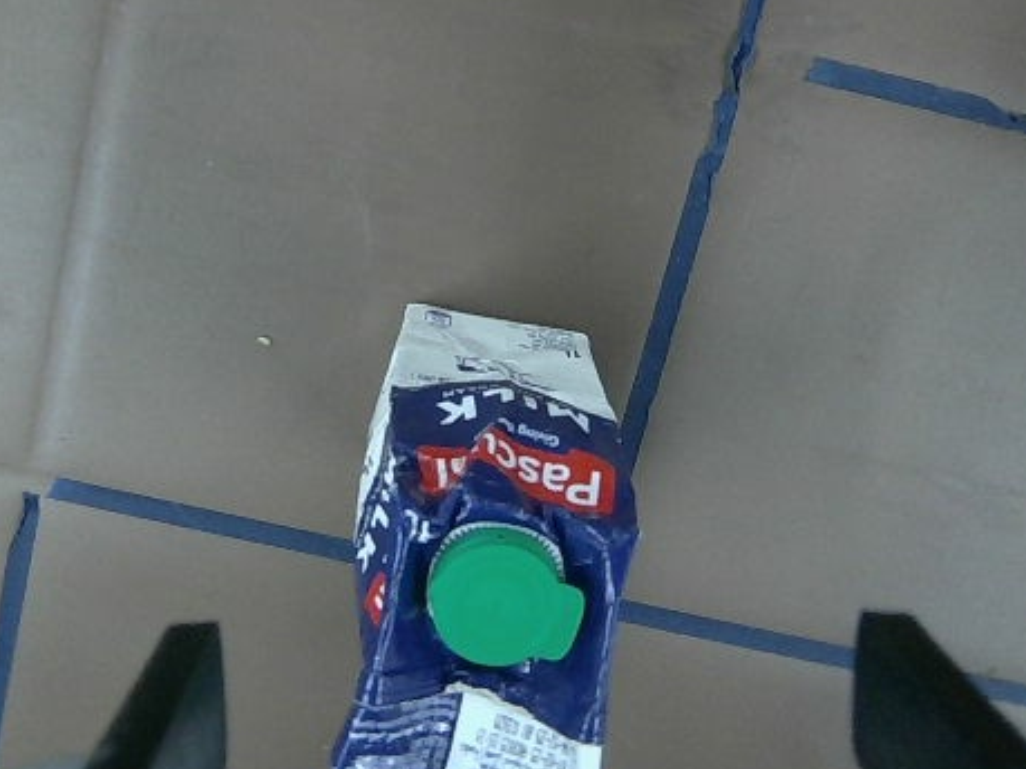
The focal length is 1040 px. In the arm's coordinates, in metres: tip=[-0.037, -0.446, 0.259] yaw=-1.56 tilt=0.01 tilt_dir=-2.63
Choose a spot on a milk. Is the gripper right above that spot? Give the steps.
Milk: pixel (486, 604)
Going straight down, the gripper lands at: (502, 448)
Offset right in the picture ≈ -0.005 m
Offset up in the picture ≈ -0.028 m
Picture right, in the arm's axes = (cos(yaw), sin(yaw)) = (cos(-1.56), sin(-1.56)) = (0.011, -1.000)
Picture up, in the arm's axes = (-sin(yaw), cos(yaw)) = (1.000, 0.011)
Move = offset right · picture right + offset up · picture up = -0.005 · (0.011, -1.000) + (-0.028) · (1.000, 0.011) = (-0.028, 0.005) m
New position = tip + move = (-0.037, -0.446) + (-0.028, 0.005) = (-0.065, -0.441) m
Length of the move = √((-0.028)² + 0.005²) = 0.028 m
Lined up (within 0.02 m)? 0.028 ≥ 0.02, so no
